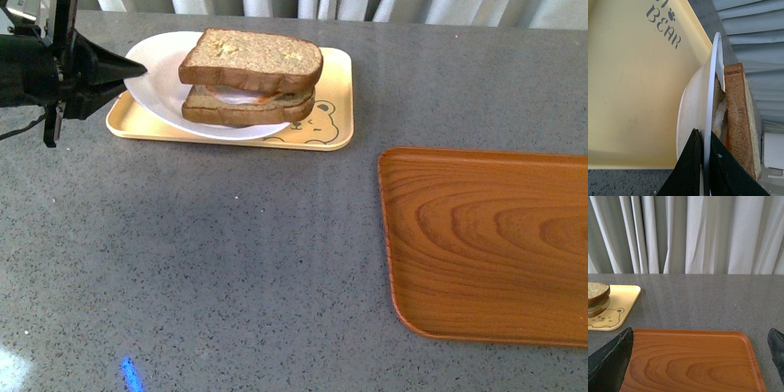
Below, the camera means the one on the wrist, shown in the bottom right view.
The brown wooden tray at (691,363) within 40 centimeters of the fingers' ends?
yes
